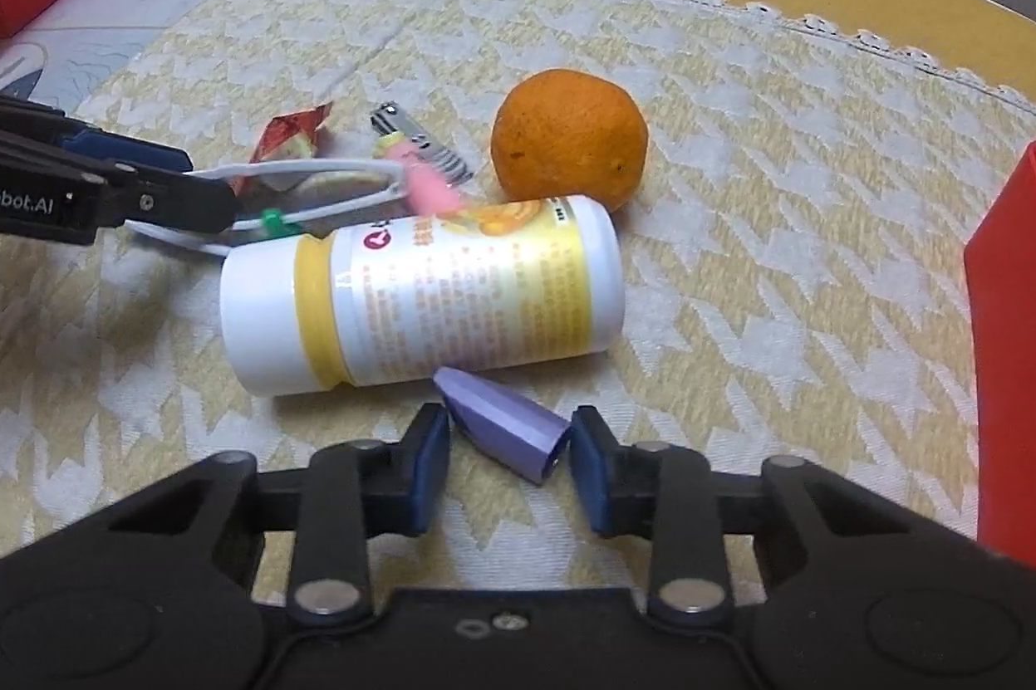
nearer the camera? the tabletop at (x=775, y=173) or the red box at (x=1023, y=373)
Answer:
the red box
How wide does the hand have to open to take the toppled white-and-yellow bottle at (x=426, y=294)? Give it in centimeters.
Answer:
4.2 cm
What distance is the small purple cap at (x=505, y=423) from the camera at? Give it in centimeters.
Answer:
14.2 cm
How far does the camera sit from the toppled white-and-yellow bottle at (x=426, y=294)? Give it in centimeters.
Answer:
15.4 cm
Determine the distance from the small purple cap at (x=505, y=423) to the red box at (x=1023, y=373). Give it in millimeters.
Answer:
161 mm
